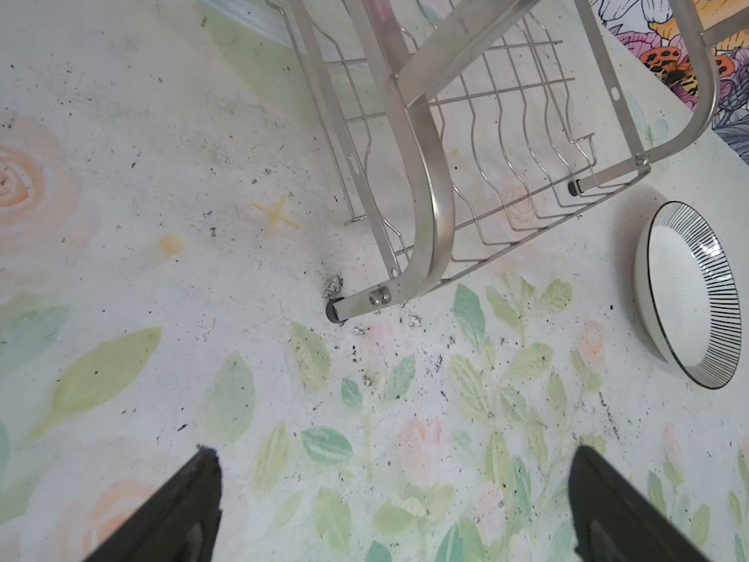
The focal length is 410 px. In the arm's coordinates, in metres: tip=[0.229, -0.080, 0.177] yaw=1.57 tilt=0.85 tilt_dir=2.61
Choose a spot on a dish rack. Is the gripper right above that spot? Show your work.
Dish rack: pixel (422, 195)
Spot straight below the gripper: (256, 401)
Gap right in the picture ~ 0.029 m
Gap up in the picture ~ 0.081 m
Picture right, in the arm's axes = (cos(yaw), sin(yaw)) = (cos(1.57), sin(1.57)) = (0.001, 1.000)
Picture up, in the arm's axes = (-sin(yaw), cos(yaw)) = (-1.000, 0.001)
Move = gap right * picture right + gap up * picture up = 0.029 * (0.001, 1.000) + 0.081 * (-1.000, 0.001) = (-0.081, 0.029) m
Goal = tip + move = (0.229, -0.080) + (-0.081, 0.029) = (0.148, -0.051) m
Length of the move = sqrt((-0.081)**2 + 0.029**2) = 0.086 m
Lined up (within 0.02 m)? 0.086 >= 0.02, so no
